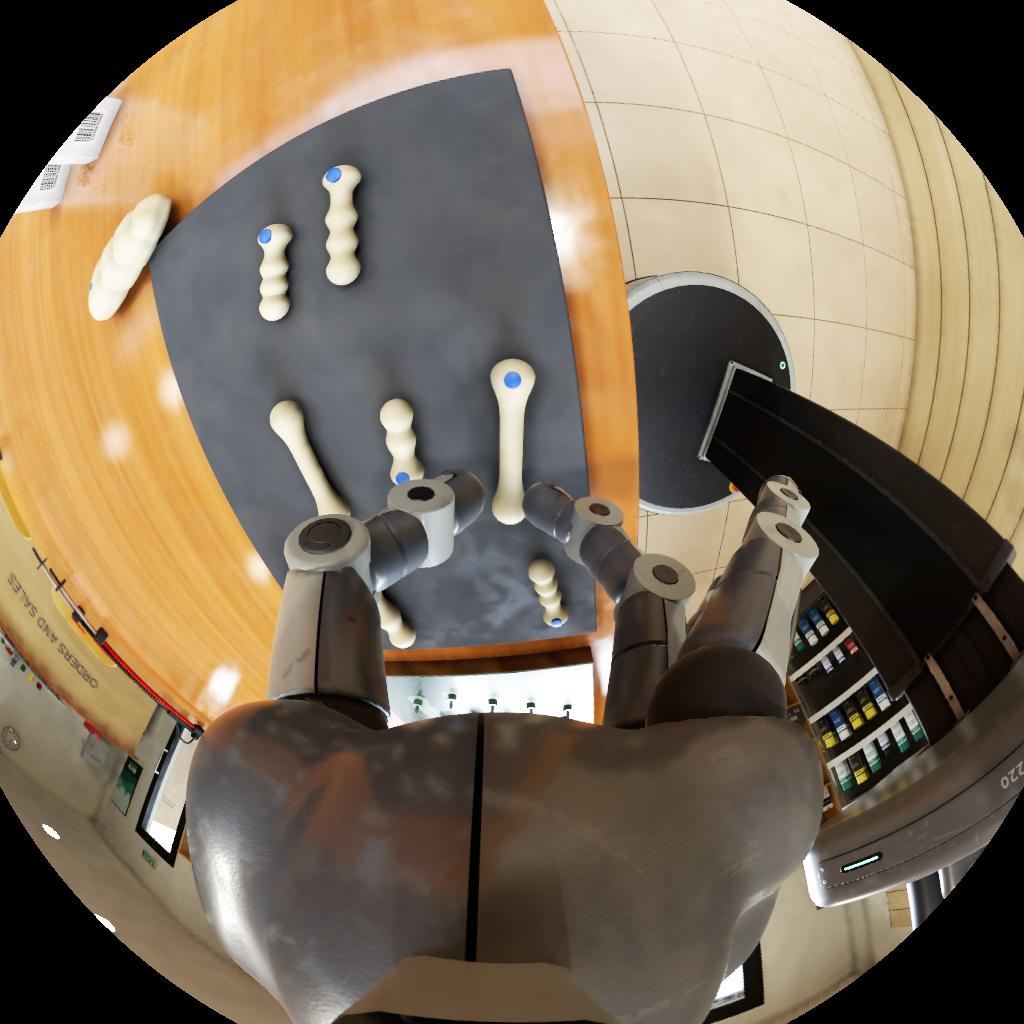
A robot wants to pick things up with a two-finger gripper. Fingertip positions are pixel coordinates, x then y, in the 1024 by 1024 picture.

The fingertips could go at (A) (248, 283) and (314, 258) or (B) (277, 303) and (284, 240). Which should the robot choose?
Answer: A

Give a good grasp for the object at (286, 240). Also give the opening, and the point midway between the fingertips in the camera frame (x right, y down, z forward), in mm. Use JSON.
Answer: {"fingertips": [[257, 277], [305, 266]], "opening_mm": 35, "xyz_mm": [-126, -130, 128]}

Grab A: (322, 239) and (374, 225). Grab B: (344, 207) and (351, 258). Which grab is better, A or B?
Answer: A

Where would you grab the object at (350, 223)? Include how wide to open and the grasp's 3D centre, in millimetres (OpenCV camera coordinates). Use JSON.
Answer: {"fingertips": [[316, 234], [380, 218]], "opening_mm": 37, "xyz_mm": [-83, -143, 120]}

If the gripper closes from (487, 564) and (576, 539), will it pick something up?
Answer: No

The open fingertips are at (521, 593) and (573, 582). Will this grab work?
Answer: Yes

